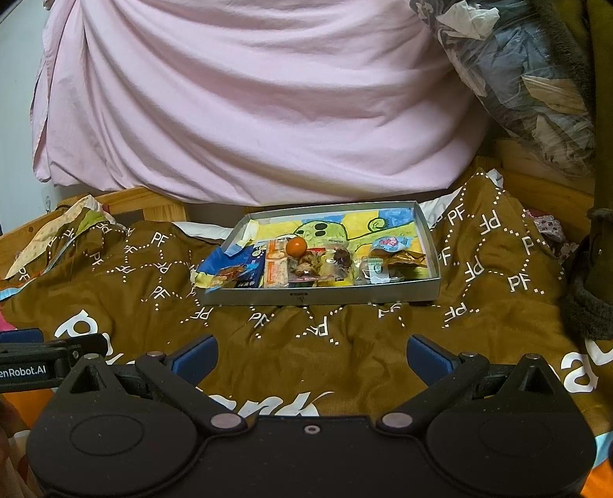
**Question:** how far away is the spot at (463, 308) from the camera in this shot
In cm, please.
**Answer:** 32.0 centimeters

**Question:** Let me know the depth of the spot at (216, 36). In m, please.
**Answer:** 0.508 meters

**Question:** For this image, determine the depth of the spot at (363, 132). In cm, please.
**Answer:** 56.0 centimeters

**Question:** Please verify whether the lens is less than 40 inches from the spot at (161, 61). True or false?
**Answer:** true

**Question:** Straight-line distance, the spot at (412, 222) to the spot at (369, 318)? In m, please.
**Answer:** 0.253 meters

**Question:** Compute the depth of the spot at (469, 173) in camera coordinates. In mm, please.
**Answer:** 537 millimeters

